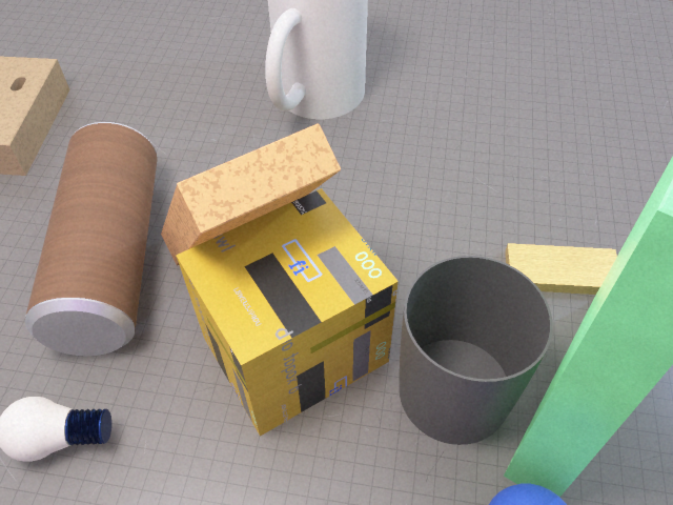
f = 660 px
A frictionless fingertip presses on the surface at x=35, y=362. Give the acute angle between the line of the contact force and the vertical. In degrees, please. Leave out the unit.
0

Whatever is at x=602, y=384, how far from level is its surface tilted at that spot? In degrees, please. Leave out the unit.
90

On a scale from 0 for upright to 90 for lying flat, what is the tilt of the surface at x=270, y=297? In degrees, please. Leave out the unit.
90

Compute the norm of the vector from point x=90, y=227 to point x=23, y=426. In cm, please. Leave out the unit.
10.3

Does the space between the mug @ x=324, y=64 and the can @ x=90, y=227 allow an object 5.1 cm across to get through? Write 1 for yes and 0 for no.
1

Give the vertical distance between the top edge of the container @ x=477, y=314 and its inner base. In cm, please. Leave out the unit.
7.1

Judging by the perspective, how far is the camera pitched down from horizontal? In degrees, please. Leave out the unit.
53

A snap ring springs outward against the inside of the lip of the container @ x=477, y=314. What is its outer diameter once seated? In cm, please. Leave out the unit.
6.1

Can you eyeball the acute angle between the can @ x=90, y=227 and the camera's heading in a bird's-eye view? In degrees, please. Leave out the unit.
3

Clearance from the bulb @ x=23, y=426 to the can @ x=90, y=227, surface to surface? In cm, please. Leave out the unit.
2.9

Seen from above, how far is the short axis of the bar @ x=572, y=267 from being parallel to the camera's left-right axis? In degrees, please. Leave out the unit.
85

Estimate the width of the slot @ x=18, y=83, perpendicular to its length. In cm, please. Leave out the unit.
0.8

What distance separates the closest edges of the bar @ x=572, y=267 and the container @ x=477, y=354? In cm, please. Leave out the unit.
4.5

